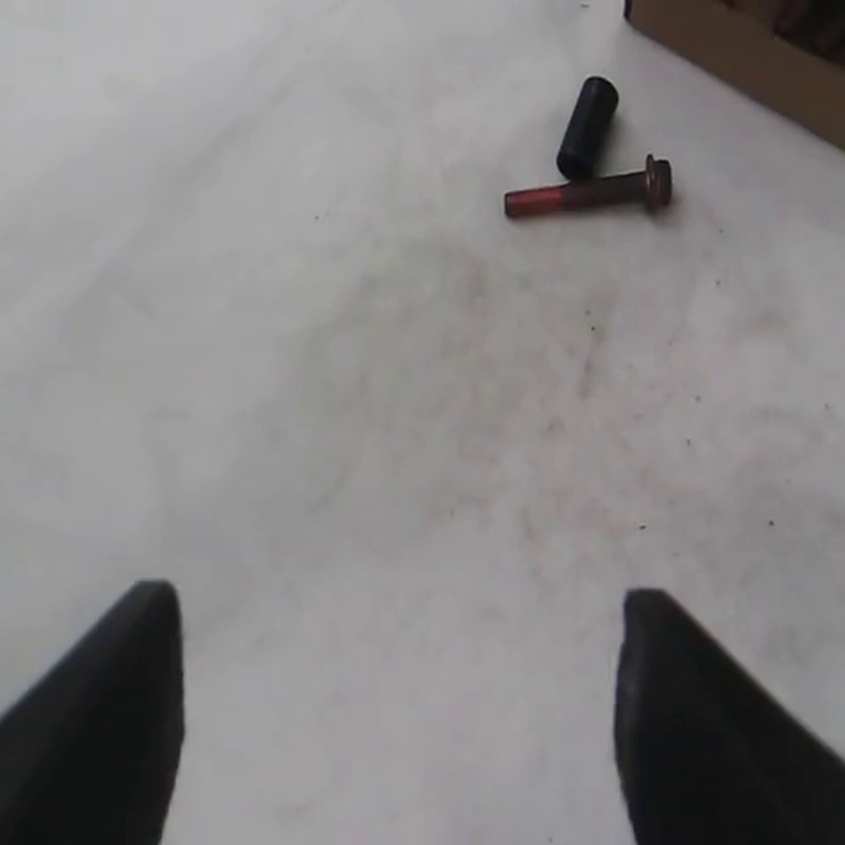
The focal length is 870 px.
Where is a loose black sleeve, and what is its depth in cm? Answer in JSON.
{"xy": [588, 122], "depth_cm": 34.3}
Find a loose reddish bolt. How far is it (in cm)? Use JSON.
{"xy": [585, 192], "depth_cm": 34.1}
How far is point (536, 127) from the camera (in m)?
0.35
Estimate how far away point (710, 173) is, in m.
0.34
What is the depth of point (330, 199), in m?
0.35
